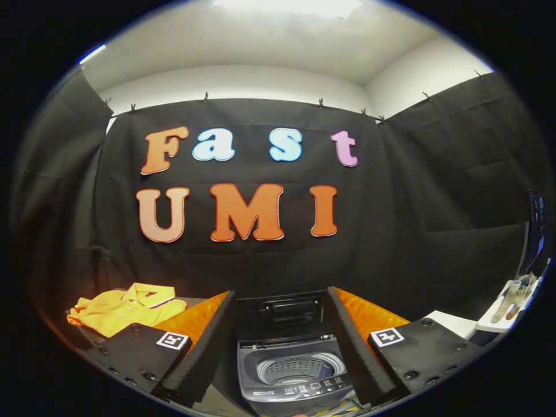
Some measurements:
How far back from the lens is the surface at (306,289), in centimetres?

About 98.4 centimetres.

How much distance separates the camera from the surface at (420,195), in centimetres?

About 99.8 centimetres.

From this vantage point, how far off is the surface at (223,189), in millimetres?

About 981 millimetres.

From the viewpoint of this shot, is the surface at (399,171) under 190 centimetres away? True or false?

True.

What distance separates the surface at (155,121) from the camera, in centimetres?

About 101.2 centimetres.

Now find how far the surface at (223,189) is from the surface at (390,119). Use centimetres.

About 149.4 centimetres.

